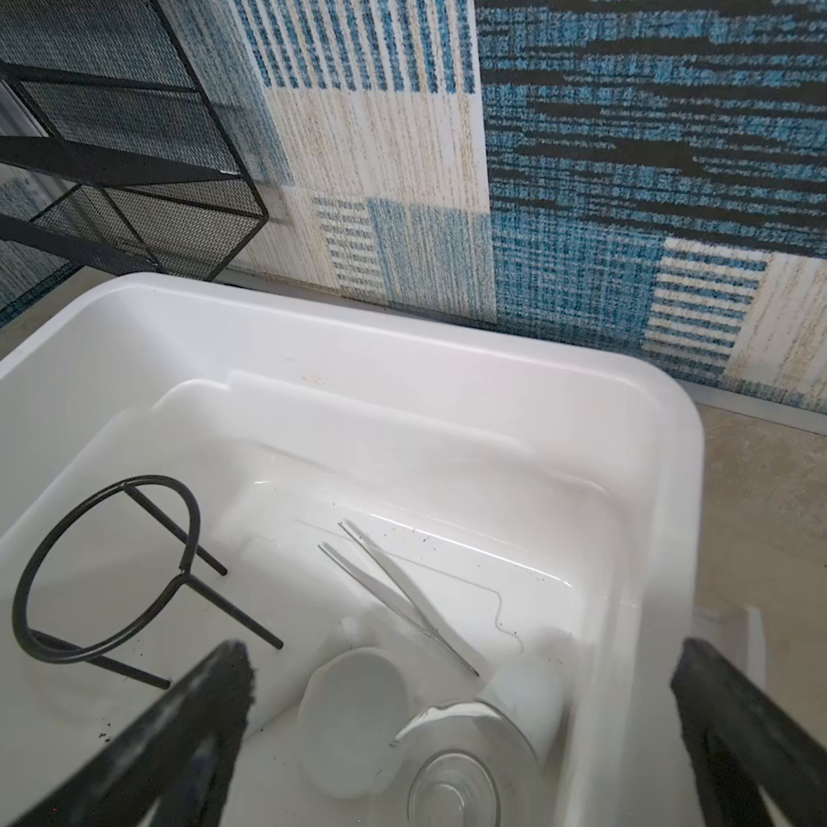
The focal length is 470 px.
Which way must the tweezers seen at (404, 598) move, left or right in the image, to line up with the gripper? Answer: right
Which sideways direction should the gripper take to line up with the bin seen at (668, 515)? Answer: right
The flask seen at (455, 781) is the destination. Which way should the bin seen at (668, 515) be pushed: left or right? Answer: left
would the bin seen at (668, 515) travel farther from the camera or closer to it on its way to the tweezers seen at (404, 598)? Answer: farther
If the tweezers seen at (404, 598) stays put, does the flask seen at (455, 781) need a nudge closer to the camera or farther from the camera to meet it? Answer: farther
Which direction in the image, down or up, should the tweezers seen at (404, 598) be moved toward the flask seen at (455, 781)? Answer: down
